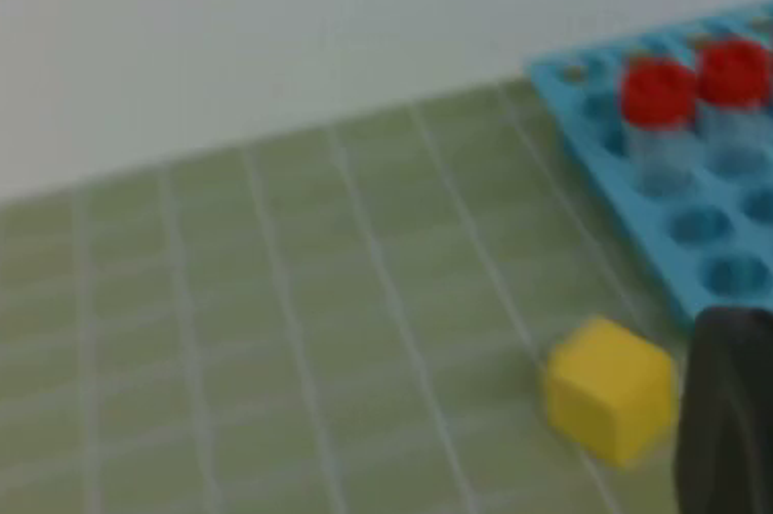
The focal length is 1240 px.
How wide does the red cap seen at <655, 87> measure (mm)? 28 millimetres wide.
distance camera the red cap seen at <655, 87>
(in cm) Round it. Somewhere near 51 centimetres.
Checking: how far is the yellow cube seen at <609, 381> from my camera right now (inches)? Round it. Looks like 18 inches.
